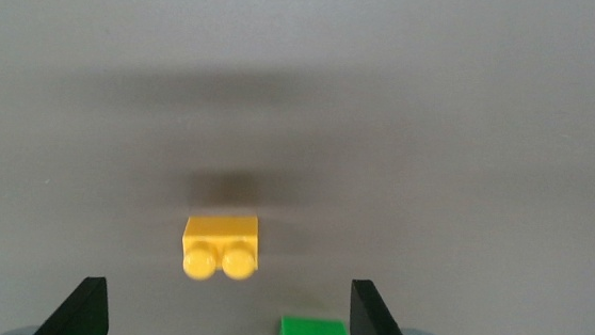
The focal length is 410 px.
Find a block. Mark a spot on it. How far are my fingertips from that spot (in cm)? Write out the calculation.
Where the fingertips would meet: at (231, 288), depth ≈ 16.4 cm
Block: at (216, 242), depth ≈ 34.3 cm
Ahead = object depth − fingertip depth = 34.3 − 16.4 = 17.9 cm
Right of the fingertips ≈ -2.3 cm
Down from the fingertips ≈ 2.9 cm
Total distance = √(ahead² + right² + down²) = √(17.9² + (-2.3)² + 2.9²) = 18.3 cm
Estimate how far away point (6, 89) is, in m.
0.342
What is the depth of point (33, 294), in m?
0.402
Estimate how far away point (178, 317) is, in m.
0.411
